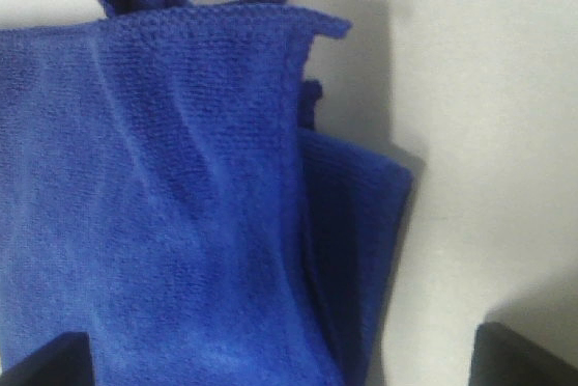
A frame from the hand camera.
Q: fingers -> the towel seen at (x=177, y=239): lateral, vertical, depth? No need to be exact.
A: 3 cm left; 2 cm up; 3 cm forward.
